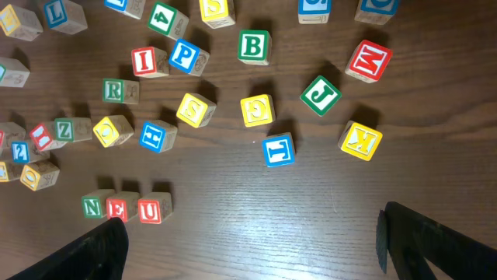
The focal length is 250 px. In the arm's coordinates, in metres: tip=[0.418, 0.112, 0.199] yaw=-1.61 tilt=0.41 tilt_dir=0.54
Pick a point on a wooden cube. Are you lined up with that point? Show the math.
Wooden cube: at (112, 131)
Spot straight below the gripper: (285, 158)
Error right in the image ≈ -0.212 m
Error up in the image ≈ 0.025 m
Image right, in the arm's axes = (cos(yaw), sin(yaw)) = (cos(-1.61), sin(-1.61)) = (-0.039, -0.999)
Image up, in the arm's axes = (-sin(yaw), cos(yaw)) = (0.999, -0.039)
Move = error right × image right + error up × image up = -0.212 × (-0.039, -0.999) + 0.025 × (0.999, -0.039) = (0.033, 0.211) m
Target = tip + move = (0.418, 0.112) + (0.033, 0.211) = (0.451, 0.323) m
Length of the move = √(0.033² + 0.211²) = 0.214 m
Lined up (within 0.02 m)? 0.214 ≥ 0.02, so no
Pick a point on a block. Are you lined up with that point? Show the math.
Block: at (196, 111)
Spot straight below the gripper: (285, 158)
Error right in the image ≈ -0.100 m
Error up in the image ≈ 0.049 m
Image right, in the arm's axes = (cos(yaw), sin(yaw)) = (cos(-1.61), sin(-1.61)) = (-0.039, -0.999)
Image up, in the arm's axes = (-sin(yaw), cos(yaw)) = (0.999, -0.039)
Move = error right × image right + error up × image up = -0.100 × (-0.039, -0.999) + 0.049 × (0.999, -0.039) = (0.053, 0.098) m
Target = tip + move = (0.418, 0.112) + (0.053, 0.098) = (0.471, 0.210) m
Length of the move = √(0.053² + 0.098²) = 0.111 m
Lined up (within 0.02 m)? 0.111 ≥ 0.02, so no
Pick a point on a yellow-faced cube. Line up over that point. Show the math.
Yellow-faced cube: at (361, 138)
Spot straight below the gripper: (285, 158)
Error right in the image ≈ 0.073 m
Error up in the image ≈ 0.023 m
Image right, in the arm's axes = (cos(yaw), sin(yaw)) = (cos(-1.61), sin(-1.61)) = (-0.039, -0.999)
Image up, in the arm's axes = (-sin(yaw), cos(yaw)) = (0.999, -0.039)
Move = error right × image right + error up × image up = 0.073 × (-0.039, -0.999) + 0.023 × (0.999, -0.039) = (0.020, -0.074) m
Target = tip + move = (0.418, 0.112) + (0.020, -0.074) = (0.438, 0.038) m
Length of the move = √(0.020² + (-0.074)²) = 0.077 m
Lined up already (within 0.02 m)? 0.077 ≥ 0.02, so no
